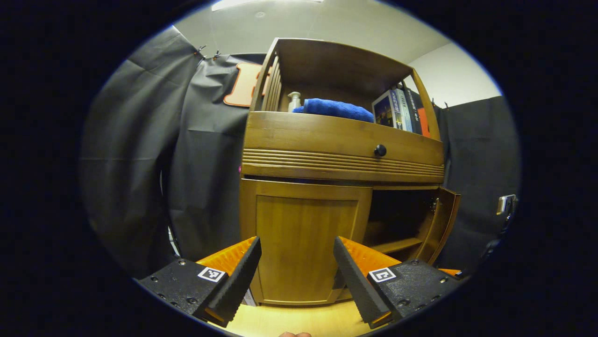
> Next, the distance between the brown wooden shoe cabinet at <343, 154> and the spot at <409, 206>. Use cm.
It's about 39.2 cm.
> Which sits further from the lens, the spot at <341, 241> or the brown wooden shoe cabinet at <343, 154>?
The brown wooden shoe cabinet at <343, 154> is farther.
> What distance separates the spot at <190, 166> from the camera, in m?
The camera is 0.477 m from the spot at <190, 166>.
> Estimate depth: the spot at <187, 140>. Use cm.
46.5 cm, roughly.
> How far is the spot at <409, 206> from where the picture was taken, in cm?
Approximately 41.5 cm.
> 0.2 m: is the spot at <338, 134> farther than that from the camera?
Yes
